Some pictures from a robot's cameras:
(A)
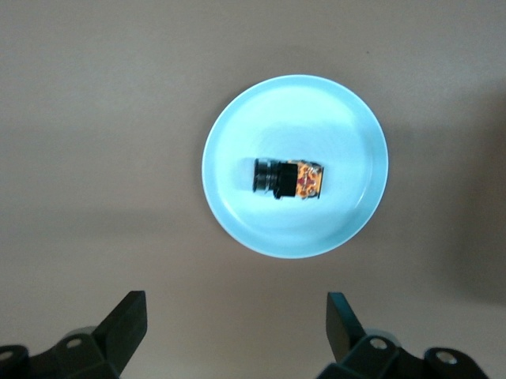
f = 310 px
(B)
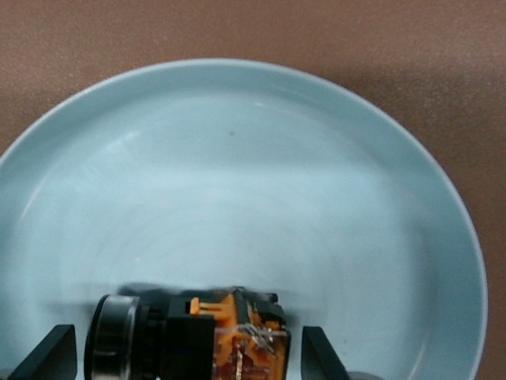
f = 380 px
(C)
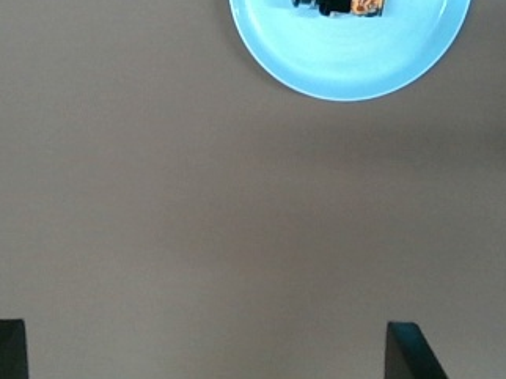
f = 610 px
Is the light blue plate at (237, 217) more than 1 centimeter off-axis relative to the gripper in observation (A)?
yep
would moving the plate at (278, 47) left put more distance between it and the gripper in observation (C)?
nope
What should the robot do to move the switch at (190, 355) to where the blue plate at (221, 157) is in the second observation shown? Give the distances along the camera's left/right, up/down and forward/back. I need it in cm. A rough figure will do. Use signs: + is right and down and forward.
1, -7, 1
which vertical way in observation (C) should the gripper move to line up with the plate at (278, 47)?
up
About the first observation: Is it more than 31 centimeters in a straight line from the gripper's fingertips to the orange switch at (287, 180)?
nope
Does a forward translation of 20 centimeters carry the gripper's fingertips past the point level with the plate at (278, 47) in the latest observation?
nope
